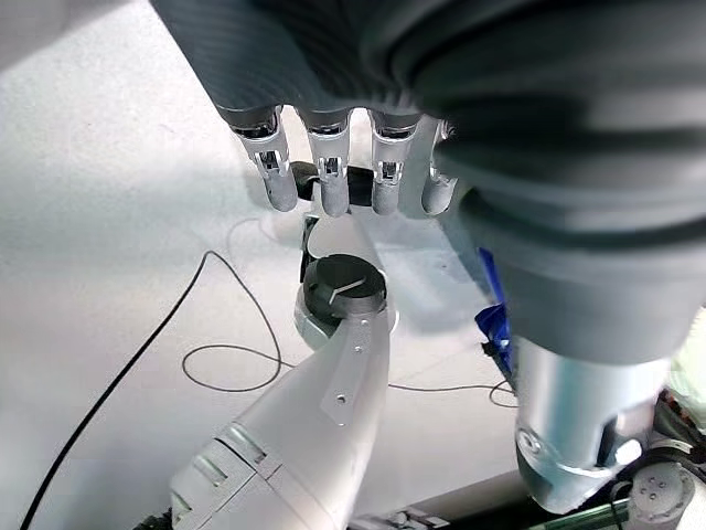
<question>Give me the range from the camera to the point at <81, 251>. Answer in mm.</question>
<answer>Approx. 802 mm</answer>
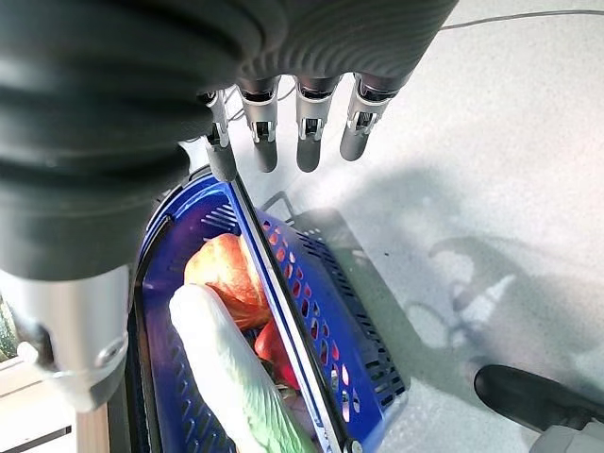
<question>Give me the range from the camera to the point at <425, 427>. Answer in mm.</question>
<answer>Approx. 539 mm</answer>
